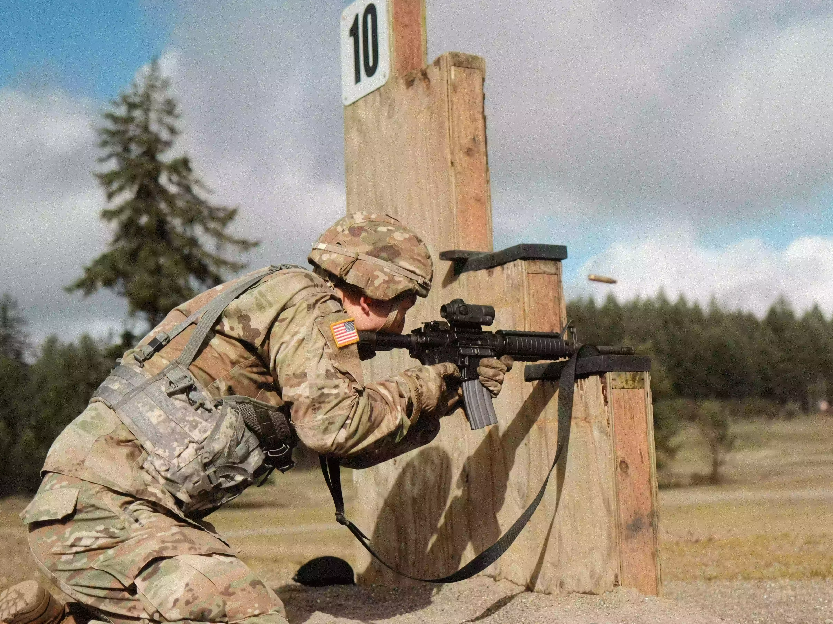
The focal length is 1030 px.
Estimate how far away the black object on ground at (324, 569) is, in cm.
589.5
